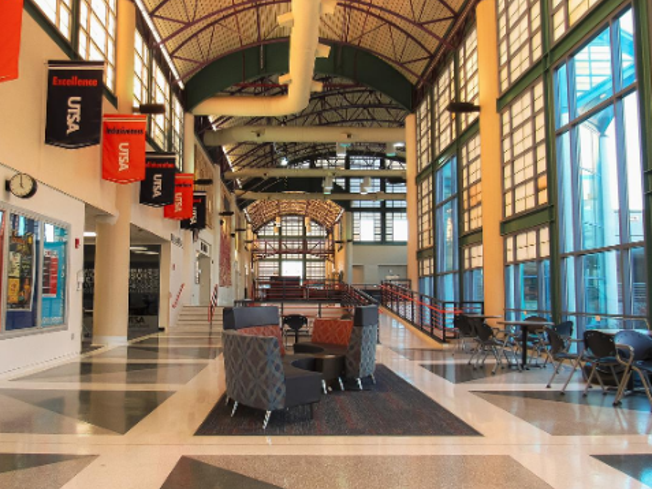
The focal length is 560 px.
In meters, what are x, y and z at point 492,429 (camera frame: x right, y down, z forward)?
(1.36, 1.52, 4.65)

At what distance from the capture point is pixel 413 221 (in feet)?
66.5

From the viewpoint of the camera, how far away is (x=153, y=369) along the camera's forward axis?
7945 mm

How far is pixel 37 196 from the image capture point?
26.7ft

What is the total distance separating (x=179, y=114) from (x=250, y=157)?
11374mm

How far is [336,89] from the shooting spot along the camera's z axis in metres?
20.4

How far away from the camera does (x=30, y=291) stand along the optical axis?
8007 millimetres

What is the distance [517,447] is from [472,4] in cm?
1263

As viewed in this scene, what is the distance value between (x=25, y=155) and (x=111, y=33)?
502cm

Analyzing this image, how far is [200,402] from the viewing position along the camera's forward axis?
18.4 feet

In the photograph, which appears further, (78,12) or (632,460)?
(78,12)

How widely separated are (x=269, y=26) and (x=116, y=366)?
12.2m

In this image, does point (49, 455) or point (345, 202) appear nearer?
point (49, 455)

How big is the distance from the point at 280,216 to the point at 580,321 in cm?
3923

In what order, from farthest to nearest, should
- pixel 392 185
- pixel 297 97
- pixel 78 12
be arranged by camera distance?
pixel 392 185, pixel 297 97, pixel 78 12

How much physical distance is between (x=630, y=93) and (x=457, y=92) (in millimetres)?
8062

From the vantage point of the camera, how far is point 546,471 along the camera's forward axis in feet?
11.8

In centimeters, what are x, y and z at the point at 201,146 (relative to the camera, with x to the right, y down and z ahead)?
(-476, -374, 2095)

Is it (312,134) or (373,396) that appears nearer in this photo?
(373,396)

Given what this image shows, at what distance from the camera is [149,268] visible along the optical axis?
19.3 m

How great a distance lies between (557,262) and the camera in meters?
10.1

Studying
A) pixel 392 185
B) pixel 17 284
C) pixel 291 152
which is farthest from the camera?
pixel 392 185

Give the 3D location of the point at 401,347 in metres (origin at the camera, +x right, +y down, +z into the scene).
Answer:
(1.52, 2.10, 11.45)
